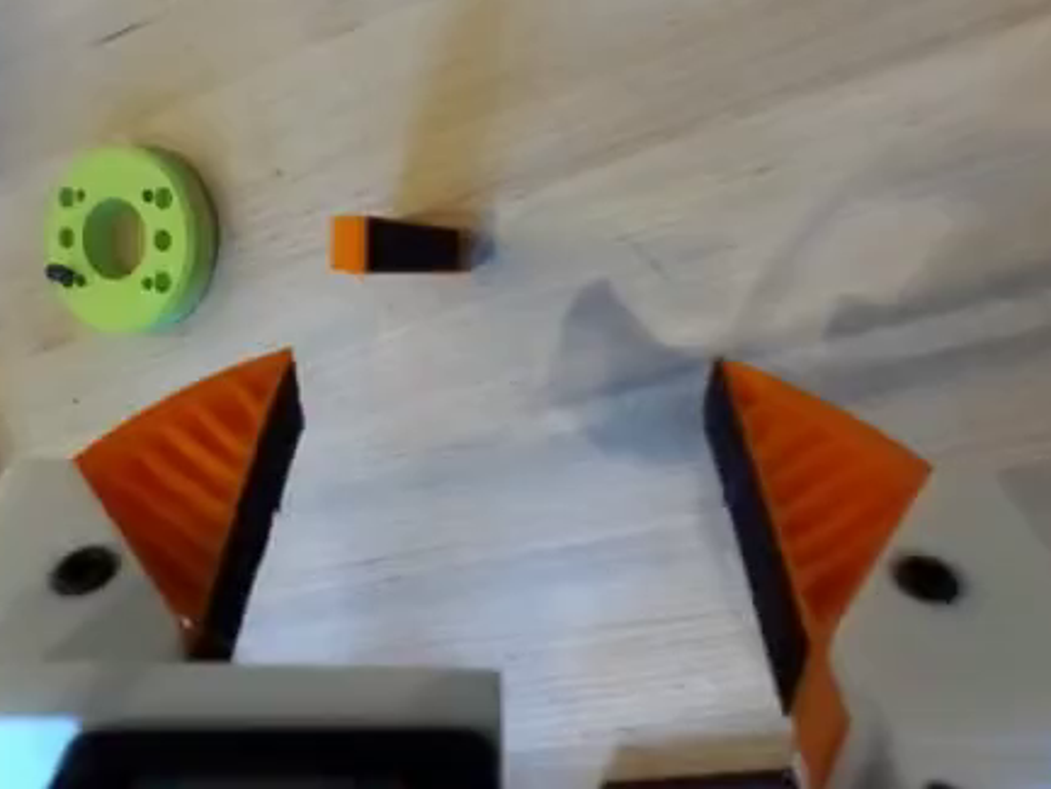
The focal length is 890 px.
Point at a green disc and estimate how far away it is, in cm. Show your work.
Location: (134, 219)
Opposite edges: (132, 149), (132, 331)
Size in the image = 331 − 149 = 182 px
Real size ≈ 8.4 cm
Distance from the camera = focal length × real size ÷ size in the image = 890 × 8.4 ÷ 182 = 41.1 cm
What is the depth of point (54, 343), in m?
0.457
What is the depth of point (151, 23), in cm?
42.3
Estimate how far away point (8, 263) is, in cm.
46.5
